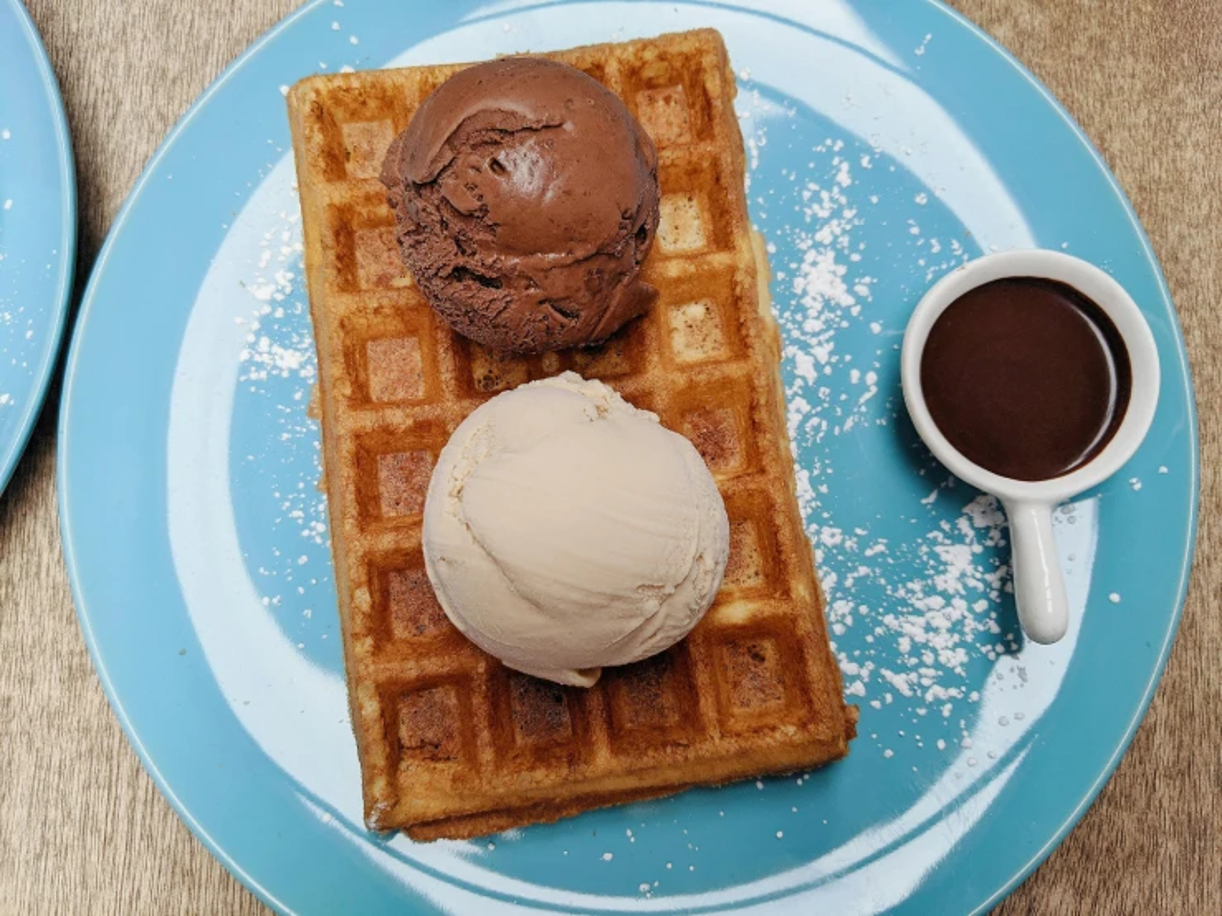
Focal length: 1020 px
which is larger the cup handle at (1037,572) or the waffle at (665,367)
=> The waffle is bigger.
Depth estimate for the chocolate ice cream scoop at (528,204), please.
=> Looks like 0.204 meters.
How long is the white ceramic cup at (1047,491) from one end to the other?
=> Around 0.089 meters, longest side.
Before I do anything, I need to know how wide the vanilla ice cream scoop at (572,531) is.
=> I'd put it at 0.063 meters.
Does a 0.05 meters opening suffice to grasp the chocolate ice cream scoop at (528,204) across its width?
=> No
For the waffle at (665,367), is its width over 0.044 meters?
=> Yes
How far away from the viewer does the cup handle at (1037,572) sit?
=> Its depth is about 0.231 meters.
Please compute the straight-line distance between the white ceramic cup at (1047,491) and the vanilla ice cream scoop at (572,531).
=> About 0.110 meters.
